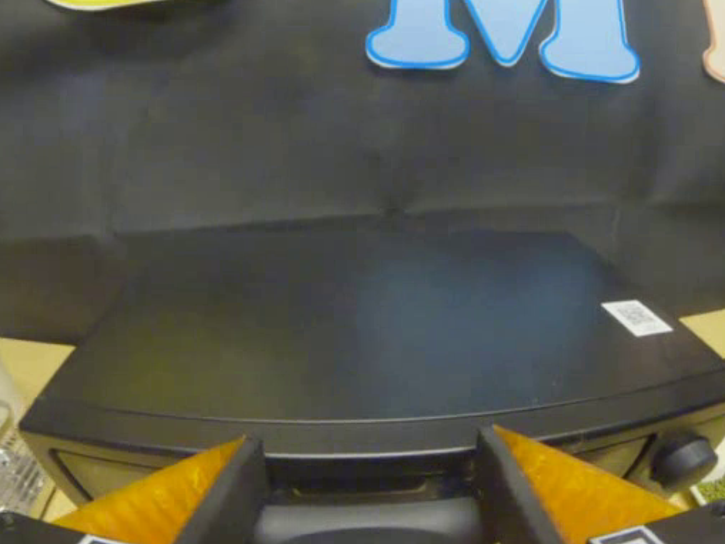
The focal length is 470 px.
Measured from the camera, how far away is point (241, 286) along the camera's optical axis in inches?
10.96

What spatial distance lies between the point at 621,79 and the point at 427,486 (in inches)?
21.51

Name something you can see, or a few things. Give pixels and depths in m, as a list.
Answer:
- black electric oven (373, 340): 0.221 m
- knob (684, 456): 0.168 m

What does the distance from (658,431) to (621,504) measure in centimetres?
10.1

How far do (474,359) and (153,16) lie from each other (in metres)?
0.455

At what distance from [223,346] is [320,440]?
0.275ft

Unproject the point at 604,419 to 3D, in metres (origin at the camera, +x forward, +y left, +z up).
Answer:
(0.158, -0.098, -0.070)

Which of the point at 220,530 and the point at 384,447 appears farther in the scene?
the point at 384,447

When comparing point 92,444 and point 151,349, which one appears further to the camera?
point 151,349

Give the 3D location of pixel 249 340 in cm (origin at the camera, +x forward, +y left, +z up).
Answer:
(22.0, 5.6, -3.9)

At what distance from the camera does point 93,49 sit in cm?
36.0

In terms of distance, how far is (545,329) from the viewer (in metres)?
0.226

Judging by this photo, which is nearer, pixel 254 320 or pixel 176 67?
pixel 254 320

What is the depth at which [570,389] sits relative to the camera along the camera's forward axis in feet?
0.583

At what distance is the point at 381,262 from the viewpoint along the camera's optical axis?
314mm

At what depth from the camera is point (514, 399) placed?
0.175 m

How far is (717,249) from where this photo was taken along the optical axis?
1.837 ft

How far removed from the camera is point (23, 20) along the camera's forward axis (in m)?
0.324
